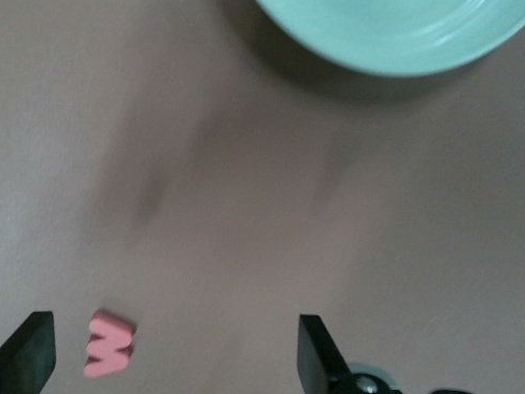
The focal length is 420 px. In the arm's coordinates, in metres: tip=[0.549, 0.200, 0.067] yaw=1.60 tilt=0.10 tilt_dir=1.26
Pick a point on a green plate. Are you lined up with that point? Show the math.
Green plate: at (334, 20)
Going straight down, the gripper lands at: (173, 259)
Offset right in the picture ≈ 0.086 m
Offset up in the picture ≈ 0.128 m
Picture right, in the arm's axes = (cos(yaw), sin(yaw)) = (cos(1.60), sin(1.60)) = (-0.029, 1.000)
Picture up, in the arm's axes = (-sin(yaw), cos(yaw)) = (-1.000, -0.029)
Move = offset right × picture right + offset up × picture up = 0.086 × (-0.029, 1.000) + 0.128 × (-1.000, -0.029) = (-0.130, 0.082) m
New position = tip + move = (0.549, 0.200) + (-0.130, 0.082) = (0.419, 0.282) m
Length of the move = √((-0.130)² + 0.082²) = 0.154 m
Lined up (within 0.02 m)? 0.154 ≥ 0.02, so no
